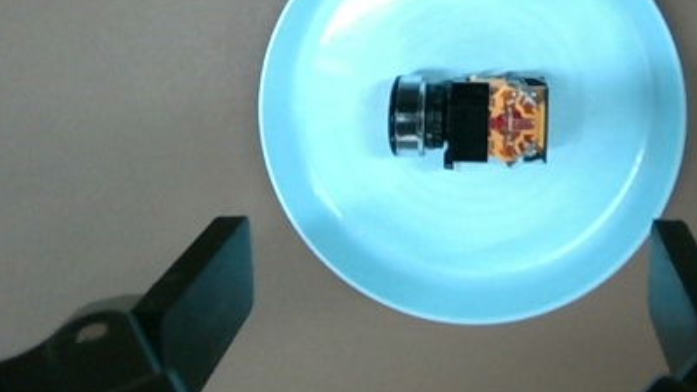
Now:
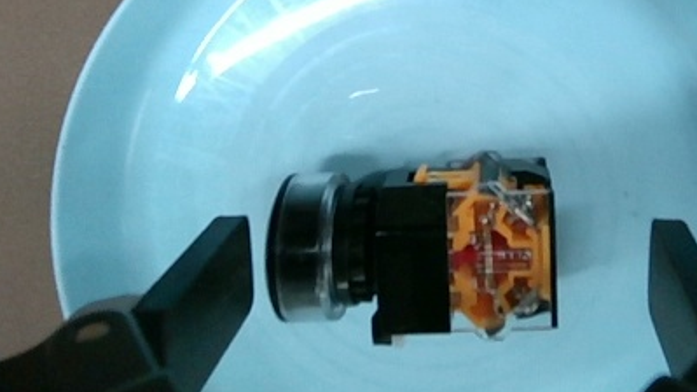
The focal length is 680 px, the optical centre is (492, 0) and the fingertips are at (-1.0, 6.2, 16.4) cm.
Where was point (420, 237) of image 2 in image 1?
[474, 109]
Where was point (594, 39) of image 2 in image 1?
[576, 9]
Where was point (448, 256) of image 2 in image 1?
[488, 120]
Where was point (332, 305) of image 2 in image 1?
[423, 146]
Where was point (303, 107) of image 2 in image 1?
[403, 40]
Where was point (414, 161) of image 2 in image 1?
[469, 73]
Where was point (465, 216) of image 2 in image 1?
[498, 99]
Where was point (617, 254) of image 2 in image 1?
[582, 137]
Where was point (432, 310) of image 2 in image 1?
[478, 150]
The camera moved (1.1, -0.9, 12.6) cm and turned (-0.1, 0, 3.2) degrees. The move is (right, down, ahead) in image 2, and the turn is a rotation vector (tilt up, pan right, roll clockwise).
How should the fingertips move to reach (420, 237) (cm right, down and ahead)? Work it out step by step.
Match in image 1: (474, 109)
Lens distortion: small
With the camera's turn undone = (474, 109) rotated by (0.1, 0, -3.2) degrees = (480, 109)
Shift in y = 109 - 237 = -128 px
Pixels from centre = 109 - 0 = 109 px
Depth = (focal length × move down - pixels from centre × move ahead) / shift = (680 × (-0.9) - 109 × 12.6) / (-128) = (-612 - 1373.4) / (-128) = -1985.4 / (-128) = 15.5 cm
Right of the camera = (x - centre x) × depth / focal length = (420 - 492) × 15.5 / 680 = -1.6 cm
Down from the camera = (y - centre y) × depth / focal length = (237 - 0) × 15.5 / 680 = 5.4 cm
Offset = (right, down, depth) - fingertips = (-1.6, 5.4, 15.5) - (-1.0, 6.2, 16.4) = (-0.6, -0.8, -0.9) cm
Would the fingertips close on that exact spot? yes
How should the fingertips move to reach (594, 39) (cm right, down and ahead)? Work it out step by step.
Match in image 1: (576, 9)
Lens distortion: small
With the camera's turn undone = (576, 9) rotated by (0.1, 0, -3.2) degrees = (576, 3)
Shift in y = 3 - 39 = -36 px
Pixels from centre = 3 - 0 = 3 px
Depth = (focal length × move down - pixels from centre × move ahead) / shift = (680 × (-0.9) - 3 × 12.6) / (-36) = (-612 - 37.8) / (-36) = -649.8 / (-36) = 18.0 cm
Right of the camera = (x - centre x) × depth / focal length = (594 - 492) × 18.0 / 680 = 2.7 cm
Down from the camera = (y - centre y) × depth / focal length = (39 - 0) × 18.0 / 680 = 1.0 cm
Offset = (right, down, depth) - fingertips = (2.7, 1.0, 18.0) - (-1.0, 6.2, 16.4) = (3.7, -5.2, 1.6) cm
Would the fingertips close on that exact spot? no
